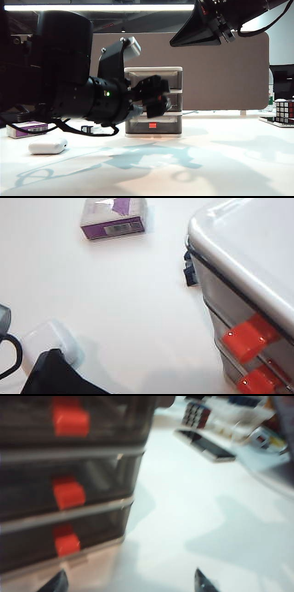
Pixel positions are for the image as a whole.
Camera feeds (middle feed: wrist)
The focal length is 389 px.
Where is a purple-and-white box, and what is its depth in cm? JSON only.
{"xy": [114, 217], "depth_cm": 46.3}
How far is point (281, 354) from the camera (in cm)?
18.8
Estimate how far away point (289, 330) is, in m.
0.16
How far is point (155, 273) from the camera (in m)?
0.42
